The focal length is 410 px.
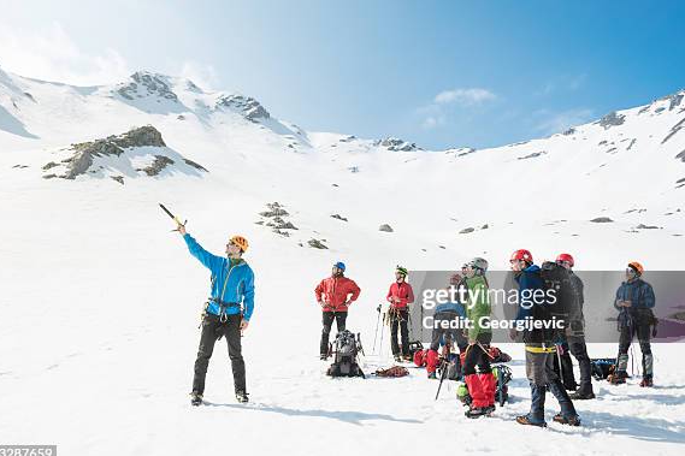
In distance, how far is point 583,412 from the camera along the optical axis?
6997mm

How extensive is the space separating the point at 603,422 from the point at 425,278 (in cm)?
2909

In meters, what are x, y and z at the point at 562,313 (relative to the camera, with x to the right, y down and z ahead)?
(3.39, 1.32, 6.26)

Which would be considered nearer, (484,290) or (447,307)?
(484,290)

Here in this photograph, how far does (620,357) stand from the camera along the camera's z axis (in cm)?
930

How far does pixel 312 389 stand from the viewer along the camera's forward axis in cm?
808

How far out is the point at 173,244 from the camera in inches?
1200

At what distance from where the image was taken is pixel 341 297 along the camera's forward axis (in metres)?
10.9

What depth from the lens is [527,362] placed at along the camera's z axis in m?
6.30

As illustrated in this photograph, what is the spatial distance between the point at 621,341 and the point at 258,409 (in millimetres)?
8310

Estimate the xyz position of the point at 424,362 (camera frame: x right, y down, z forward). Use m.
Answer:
(2.11, 3.48, 10.50)

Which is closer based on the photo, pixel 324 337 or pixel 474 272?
pixel 474 272

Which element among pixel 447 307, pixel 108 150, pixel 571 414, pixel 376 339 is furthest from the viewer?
pixel 108 150

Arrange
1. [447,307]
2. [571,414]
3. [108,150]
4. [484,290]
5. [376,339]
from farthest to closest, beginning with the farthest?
[108,150] > [376,339] > [447,307] > [484,290] > [571,414]

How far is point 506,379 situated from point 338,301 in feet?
15.1

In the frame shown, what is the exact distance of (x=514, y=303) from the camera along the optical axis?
6.43 meters

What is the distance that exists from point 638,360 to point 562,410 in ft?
27.0

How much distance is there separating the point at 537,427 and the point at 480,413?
0.84 meters

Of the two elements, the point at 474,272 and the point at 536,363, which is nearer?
the point at 536,363

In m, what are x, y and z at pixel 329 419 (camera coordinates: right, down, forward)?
(-0.20, 2.93, 6.23)

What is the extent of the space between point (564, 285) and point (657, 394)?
14.2ft

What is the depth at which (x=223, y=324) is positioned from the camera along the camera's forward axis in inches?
273

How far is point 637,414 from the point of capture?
6960mm
